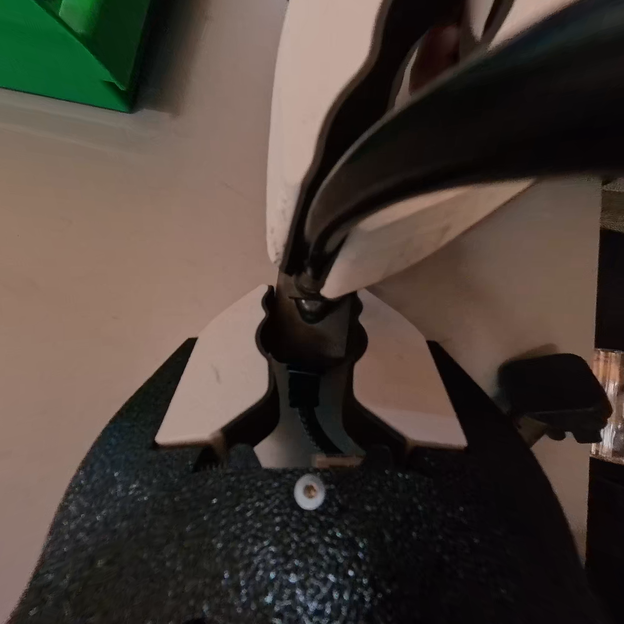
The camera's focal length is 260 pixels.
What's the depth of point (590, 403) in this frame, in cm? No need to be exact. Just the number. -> 11
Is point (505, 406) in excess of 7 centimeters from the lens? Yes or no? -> yes
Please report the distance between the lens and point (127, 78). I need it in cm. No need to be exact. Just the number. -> 13
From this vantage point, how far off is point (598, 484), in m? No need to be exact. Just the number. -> 0.17
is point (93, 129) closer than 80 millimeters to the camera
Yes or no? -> no
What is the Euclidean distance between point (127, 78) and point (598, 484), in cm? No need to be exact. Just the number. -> 36
